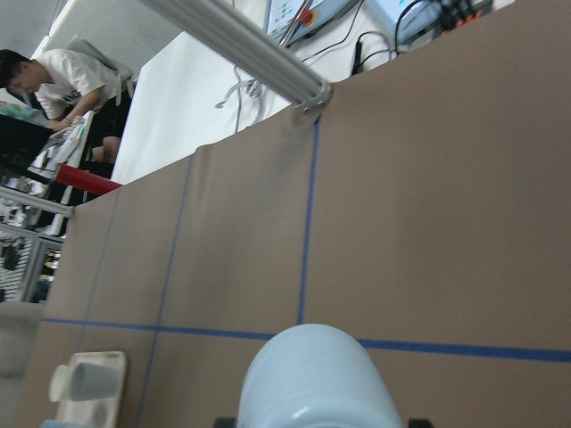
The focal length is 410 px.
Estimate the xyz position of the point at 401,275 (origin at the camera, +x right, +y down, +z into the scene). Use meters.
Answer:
(0.136, 0.075, 0.492)

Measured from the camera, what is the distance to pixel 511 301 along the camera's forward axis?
0.399 m

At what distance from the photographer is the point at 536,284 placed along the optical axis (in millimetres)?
388

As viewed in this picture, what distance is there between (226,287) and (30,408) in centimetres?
94.0

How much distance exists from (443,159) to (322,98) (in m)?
0.245

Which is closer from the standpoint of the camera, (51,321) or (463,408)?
(463,408)

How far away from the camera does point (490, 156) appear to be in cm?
45.8

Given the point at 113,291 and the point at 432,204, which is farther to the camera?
the point at 113,291

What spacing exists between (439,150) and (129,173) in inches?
49.64

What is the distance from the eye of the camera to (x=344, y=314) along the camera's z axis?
0.532m

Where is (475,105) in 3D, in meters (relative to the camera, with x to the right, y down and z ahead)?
(0.224, -0.127, 0.490)

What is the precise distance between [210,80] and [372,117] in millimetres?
802

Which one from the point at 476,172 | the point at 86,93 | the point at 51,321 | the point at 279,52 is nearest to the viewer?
the point at 476,172

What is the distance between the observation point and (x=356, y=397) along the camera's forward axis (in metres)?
0.142

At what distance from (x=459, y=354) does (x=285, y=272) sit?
282 mm

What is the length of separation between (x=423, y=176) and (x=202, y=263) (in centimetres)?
46.5

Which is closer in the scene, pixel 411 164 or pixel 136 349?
pixel 411 164

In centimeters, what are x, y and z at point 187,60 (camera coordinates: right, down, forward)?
(-34.6, -53.6, 144.6)

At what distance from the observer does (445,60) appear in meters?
0.538

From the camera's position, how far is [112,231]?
46.60 inches

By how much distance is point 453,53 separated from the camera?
0.532 meters

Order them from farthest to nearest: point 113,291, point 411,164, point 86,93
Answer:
point 86,93
point 113,291
point 411,164

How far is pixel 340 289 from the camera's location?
54.9 centimetres
